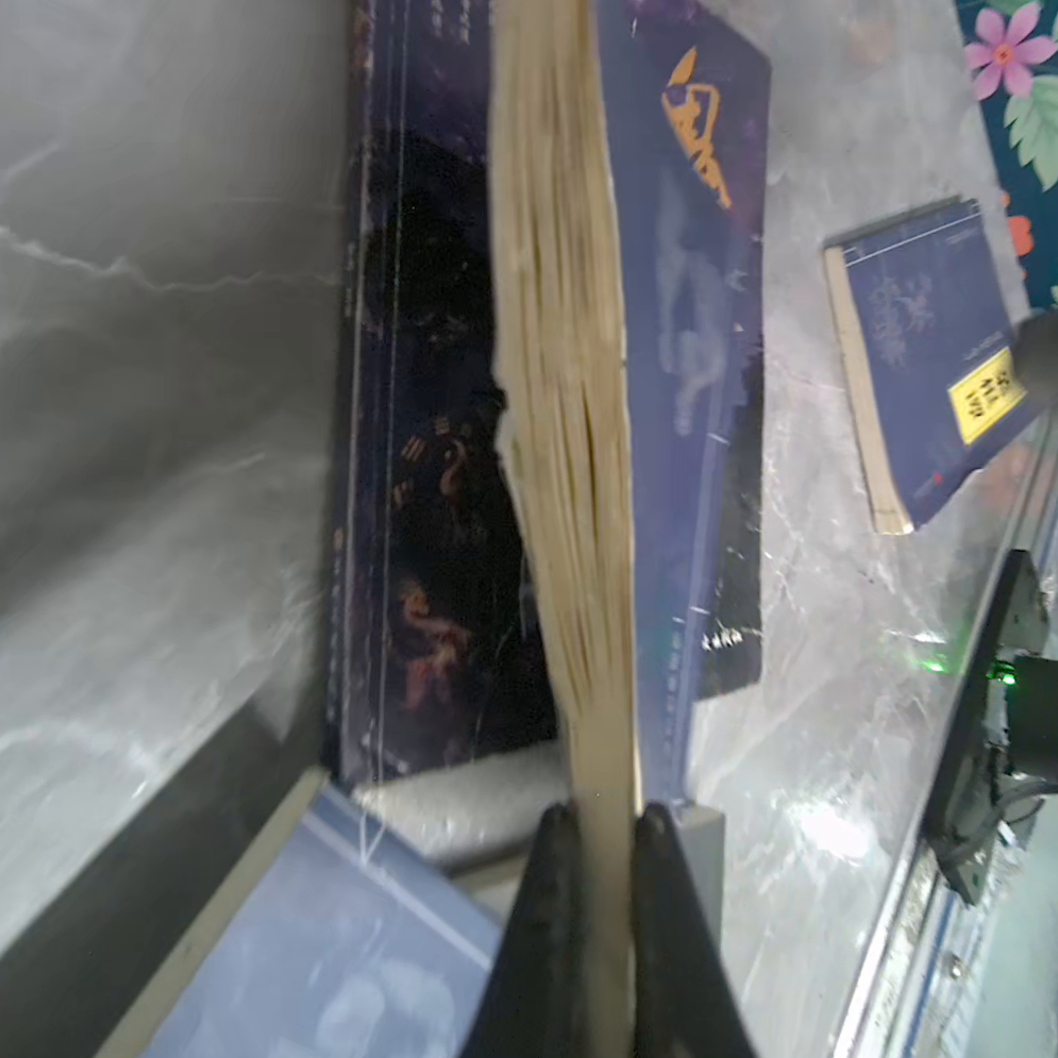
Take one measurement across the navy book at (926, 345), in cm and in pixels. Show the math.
Physical size ≈ 13.5 cm
Opposite edges: (898, 215), (957, 488)
Apparent size = sqrt((957 - 898)^2 + (488 - 215)^2) = 279 px
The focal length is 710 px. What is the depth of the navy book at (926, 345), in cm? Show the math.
Depth = focal length * physical size / apparent size = 710 * 13.5 / 279 = 34.4 cm
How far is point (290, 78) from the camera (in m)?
0.160
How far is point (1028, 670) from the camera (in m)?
0.411
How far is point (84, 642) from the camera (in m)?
0.130
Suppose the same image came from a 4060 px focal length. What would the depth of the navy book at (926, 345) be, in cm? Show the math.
Depth = focal length * physical size / apparent size = 4060 * 13.5 / 279 = 196.5 cm
